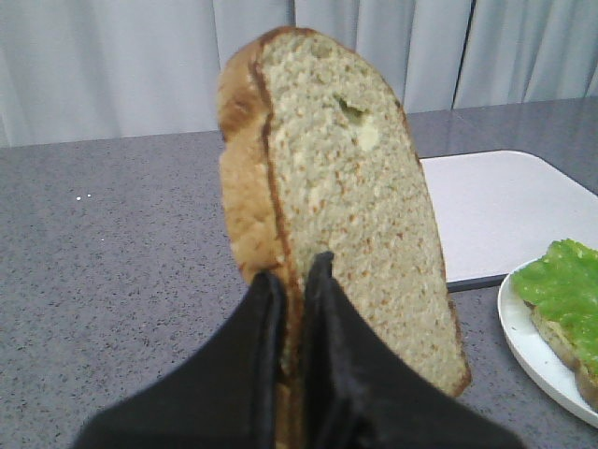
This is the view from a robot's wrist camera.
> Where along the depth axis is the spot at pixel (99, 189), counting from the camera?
Approximately 56.8 cm.
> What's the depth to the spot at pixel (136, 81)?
Roughly 67.3 cm.
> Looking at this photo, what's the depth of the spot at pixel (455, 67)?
Around 76.4 cm.
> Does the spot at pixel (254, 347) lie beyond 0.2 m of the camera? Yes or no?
No
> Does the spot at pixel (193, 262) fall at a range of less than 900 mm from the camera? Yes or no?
Yes
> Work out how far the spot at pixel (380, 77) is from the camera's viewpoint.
I'd estimate 17.5 cm.
